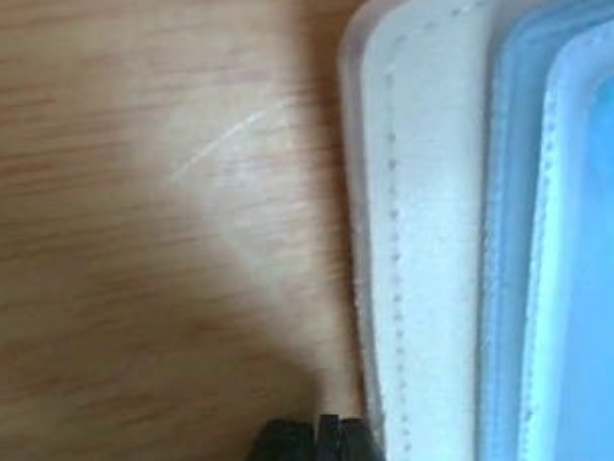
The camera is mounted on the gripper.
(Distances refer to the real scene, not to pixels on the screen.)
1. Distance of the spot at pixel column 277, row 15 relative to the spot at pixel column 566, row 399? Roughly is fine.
About 6 cm
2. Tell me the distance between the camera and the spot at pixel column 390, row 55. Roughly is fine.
About 7 cm
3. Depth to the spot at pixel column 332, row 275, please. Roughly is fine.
About 9 cm
